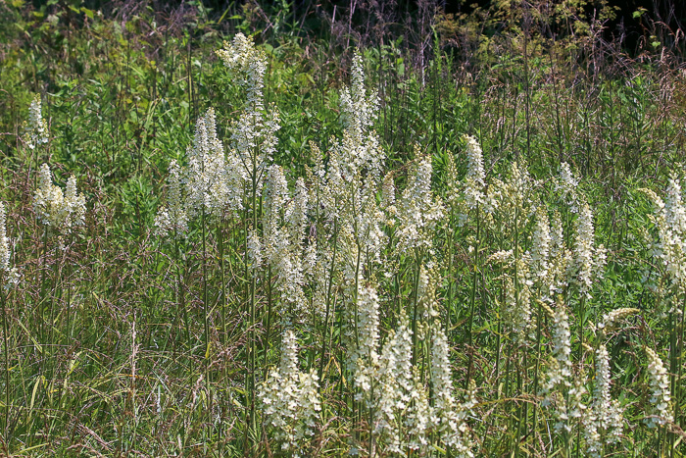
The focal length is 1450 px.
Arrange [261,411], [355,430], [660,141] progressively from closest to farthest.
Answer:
[355,430] < [261,411] < [660,141]

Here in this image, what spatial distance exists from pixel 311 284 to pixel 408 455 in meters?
3.43

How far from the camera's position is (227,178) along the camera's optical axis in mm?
7605

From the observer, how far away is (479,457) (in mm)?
5773

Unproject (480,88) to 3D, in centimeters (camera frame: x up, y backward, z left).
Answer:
(125, -1295, -123)

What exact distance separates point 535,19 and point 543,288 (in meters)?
8.24

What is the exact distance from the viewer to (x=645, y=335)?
20.0 ft

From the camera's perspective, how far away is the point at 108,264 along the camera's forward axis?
766cm

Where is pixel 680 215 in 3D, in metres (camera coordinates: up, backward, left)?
(0.05, -5.50, -1.28)

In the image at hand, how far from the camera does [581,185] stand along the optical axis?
10023 millimetres

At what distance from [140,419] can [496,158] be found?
15.9 feet

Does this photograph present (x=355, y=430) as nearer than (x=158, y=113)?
Yes

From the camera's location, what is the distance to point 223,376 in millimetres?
6211

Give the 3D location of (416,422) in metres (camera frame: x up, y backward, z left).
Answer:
(-0.60, -4.49, -0.23)

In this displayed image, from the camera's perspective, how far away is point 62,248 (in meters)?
7.20

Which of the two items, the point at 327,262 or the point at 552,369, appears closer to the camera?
the point at 552,369

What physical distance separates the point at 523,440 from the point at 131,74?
10.3 metres

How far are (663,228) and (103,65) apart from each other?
461 inches

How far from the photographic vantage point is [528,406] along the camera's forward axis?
20.2 ft

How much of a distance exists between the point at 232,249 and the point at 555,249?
7.57ft

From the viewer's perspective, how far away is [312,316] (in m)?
7.12

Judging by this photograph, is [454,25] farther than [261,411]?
Yes

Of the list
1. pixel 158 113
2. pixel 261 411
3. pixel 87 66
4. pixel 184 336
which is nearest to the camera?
pixel 261 411
